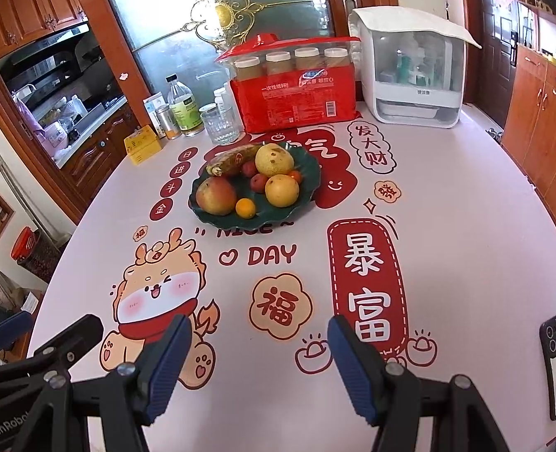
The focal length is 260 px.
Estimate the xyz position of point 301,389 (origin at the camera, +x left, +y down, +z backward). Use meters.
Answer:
(-0.029, 0.178, -0.236)

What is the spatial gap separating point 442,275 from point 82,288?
2.077ft

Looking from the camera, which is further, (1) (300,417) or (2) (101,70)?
(2) (101,70)

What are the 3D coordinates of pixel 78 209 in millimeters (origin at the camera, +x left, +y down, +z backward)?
(1126, -129, -1110)

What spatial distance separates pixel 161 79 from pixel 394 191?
2.470ft

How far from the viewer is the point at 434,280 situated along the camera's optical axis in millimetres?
291

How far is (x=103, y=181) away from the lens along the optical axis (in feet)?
4.538

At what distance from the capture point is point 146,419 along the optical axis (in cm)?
5.1

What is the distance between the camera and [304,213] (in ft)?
1.330

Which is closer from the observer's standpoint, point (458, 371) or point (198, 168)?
point (458, 371)

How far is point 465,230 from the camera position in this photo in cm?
33.0

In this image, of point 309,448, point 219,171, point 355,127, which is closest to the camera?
point 309,448

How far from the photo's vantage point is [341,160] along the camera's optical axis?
1.591 feet

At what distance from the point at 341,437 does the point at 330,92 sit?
0.631m

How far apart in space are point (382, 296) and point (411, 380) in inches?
9.76

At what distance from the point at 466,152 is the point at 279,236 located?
1.611ft

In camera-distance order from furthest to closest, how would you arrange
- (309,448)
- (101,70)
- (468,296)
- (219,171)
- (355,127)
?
(101,70), (355,127), (219,171), (468,296), (309,448)

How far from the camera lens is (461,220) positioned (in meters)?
0.344

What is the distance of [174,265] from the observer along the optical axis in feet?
1.257

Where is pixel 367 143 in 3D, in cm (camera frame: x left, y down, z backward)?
(-19.8, -18.3, -51.3)

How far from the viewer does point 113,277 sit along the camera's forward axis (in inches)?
15.33

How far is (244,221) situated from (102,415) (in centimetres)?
36.3
